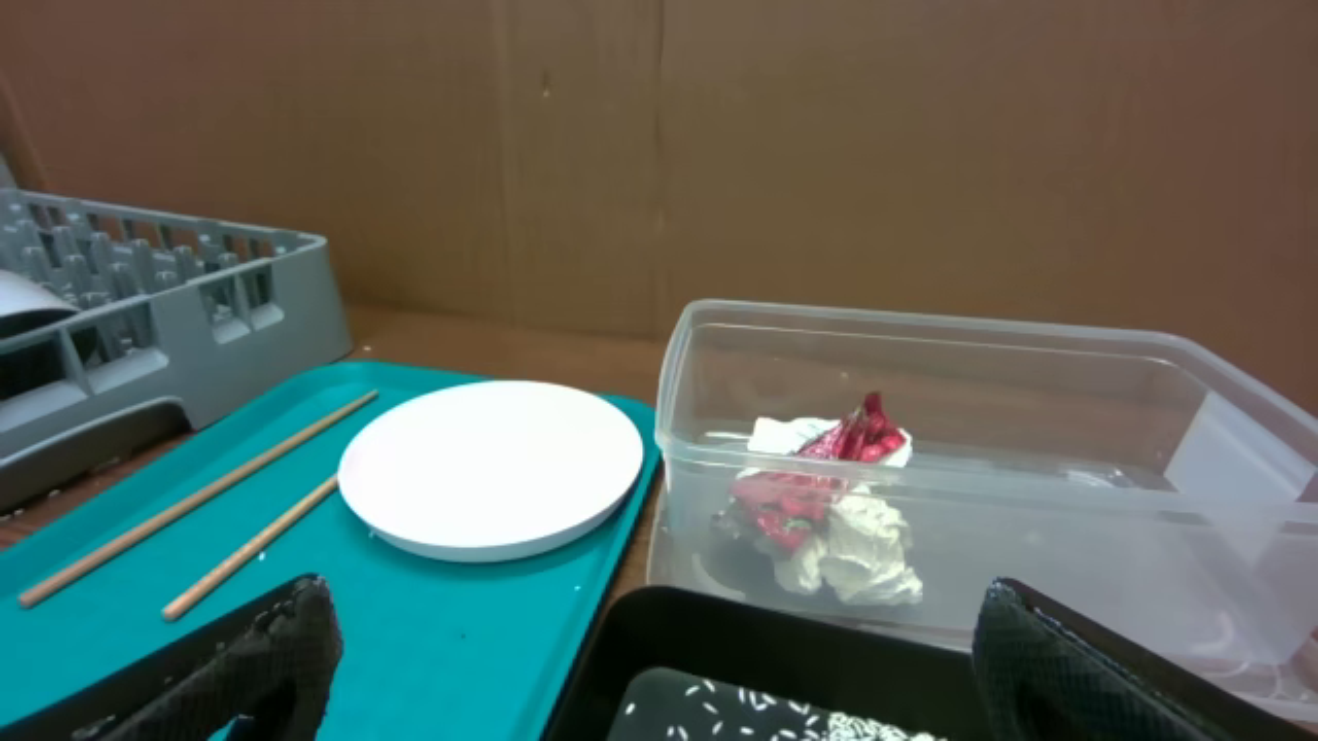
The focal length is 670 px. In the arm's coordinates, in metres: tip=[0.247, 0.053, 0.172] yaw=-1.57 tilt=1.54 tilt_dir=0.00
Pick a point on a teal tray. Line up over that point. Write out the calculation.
Teal tray: at (464, 630)
Spot straight below the gripper: below the image
Gap right in the image ≈ -0.086 m
Gap up in the image ≈ 0.161 m
Image right, in the arm's axes = (cos(yaw), sin(yaw)) = (cos(-1.57), sin(-1.57)) = (0.001, -1.000)
Image up, in the arm's axes = (-sin(yaw), cos(yaw)) = (1.000, 0.001)
Move = gap right * image right + gap up * image up = -0.086 * (0.001, -1.000) + 0.161 * (1.000, 0.001) = (0.161, 0.086) m
New position = tip + move = (0.247, 0.053) + (0.161, 0.086) = (0.408, 0.139) m
Length of the move = sqrt(0.161^2 + 0.086^2) = 0.183 m
Lined up before moving (within 0.02 m)? 0.183 >= 0.02, so no
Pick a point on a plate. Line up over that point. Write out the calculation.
Plate: at (491, 466)
Spot straight below the gripper: below the image
Gap right in the image ≈ -0.101 m
Gap up in the image ≈ 0.291 m
Image right, in the arm's axes = (cos(yaw), sin(yaw)) = (cos(-1.57), sin(-1.57)) = (0.001, -1.000)
Image up, in the arm's axes = (-sin(yaw), cos(yaw)) = (1.000, 0.001)
Move = gap right * image right + gap up * image up = -0.101 * (0.001, -1.000) + 0.291 * (1.000, 0.001) = (0.291, 0.101) m
New position = tip + move = (0.247, 0.053) + (0.291, 0.101) = (0.538, 0.154) m
Length of the move = sqrt(0.291^2 + 0.101^2) = 0.308 m
Lined up before moving (within 0.02 m)? 0.308 >= 0.02, so no
